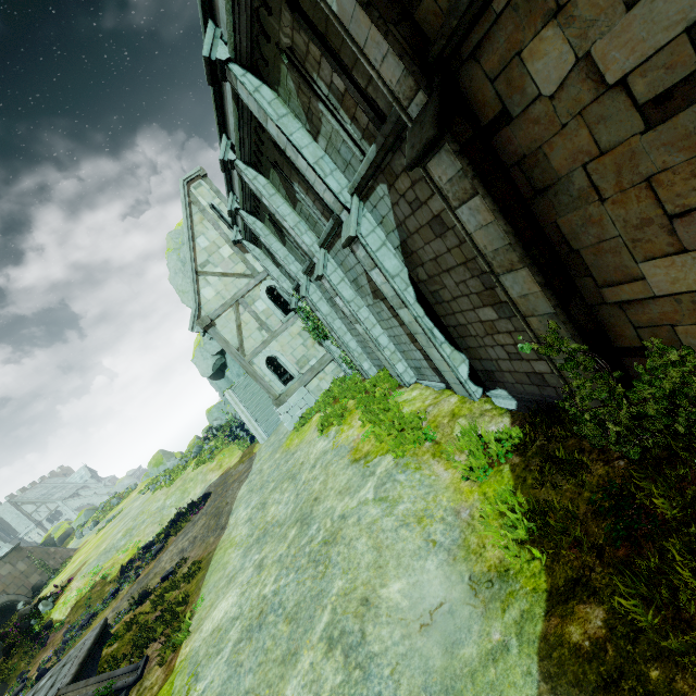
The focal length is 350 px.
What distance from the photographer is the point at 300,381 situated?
18891 millimetres

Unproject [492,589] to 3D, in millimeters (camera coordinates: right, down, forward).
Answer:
(1980, 3324, 4781)

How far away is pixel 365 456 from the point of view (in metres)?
9.65

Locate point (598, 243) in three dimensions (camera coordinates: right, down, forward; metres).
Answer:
(3.01, -1.26, 4.17)

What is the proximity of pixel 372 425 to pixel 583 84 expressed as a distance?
9086mm

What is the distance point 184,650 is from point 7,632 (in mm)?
25392

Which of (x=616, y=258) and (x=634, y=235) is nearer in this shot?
(x=634, y=235)

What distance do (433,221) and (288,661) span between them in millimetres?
7861

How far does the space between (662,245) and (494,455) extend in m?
4.33

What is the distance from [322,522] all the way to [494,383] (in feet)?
17.4

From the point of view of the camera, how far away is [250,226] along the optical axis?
48.3 ft

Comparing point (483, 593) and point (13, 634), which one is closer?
point (483, 593)

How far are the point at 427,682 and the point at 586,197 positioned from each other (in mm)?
6134

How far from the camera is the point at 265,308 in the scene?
61.7ft

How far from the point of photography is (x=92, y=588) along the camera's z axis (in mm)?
20688

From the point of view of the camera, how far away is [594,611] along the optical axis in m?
3.82

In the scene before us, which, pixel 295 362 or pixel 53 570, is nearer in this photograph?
pixel 295 362

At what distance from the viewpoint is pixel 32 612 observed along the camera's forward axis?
21.8 meters

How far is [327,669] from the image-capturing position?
5.15 metres

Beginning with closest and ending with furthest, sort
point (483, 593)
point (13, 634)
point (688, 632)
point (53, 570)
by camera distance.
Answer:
point (688, 632) < point (483, 593) < point (13, 634) < point (53, 570)

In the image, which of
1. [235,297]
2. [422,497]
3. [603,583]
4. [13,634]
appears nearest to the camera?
[603,583]

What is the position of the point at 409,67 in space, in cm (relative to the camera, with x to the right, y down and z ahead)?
(74, -339, 421)

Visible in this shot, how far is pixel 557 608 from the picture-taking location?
4.08m
